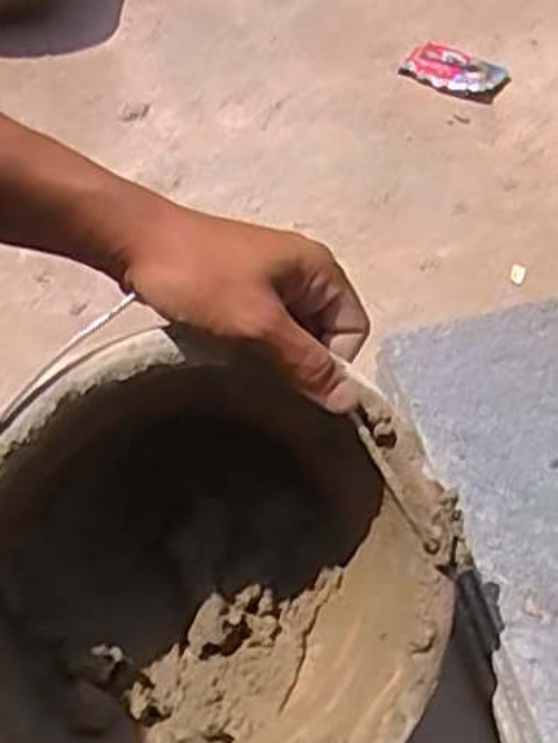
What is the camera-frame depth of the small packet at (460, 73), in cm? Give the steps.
Edge pixels: (406, 54), (501, 88)
Physical size across the line of sight ≈ 11.7 cm
Size in the image = √((501 − 406)² + (88 − 54)²) = 101 px
Focal length ≈ 900 px
Depth = focal length × physical size ÷ size in the image = 900 × 11.7 ÷ 101 = 104.3 cm
